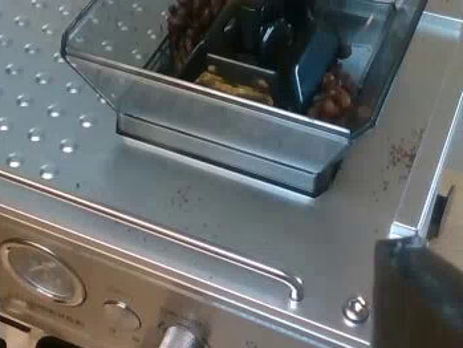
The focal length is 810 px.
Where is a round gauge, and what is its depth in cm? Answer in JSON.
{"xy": [32, 263], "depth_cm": 38.0}
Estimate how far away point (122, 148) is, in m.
0.380
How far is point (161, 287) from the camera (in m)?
0.341
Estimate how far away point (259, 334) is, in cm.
32.9
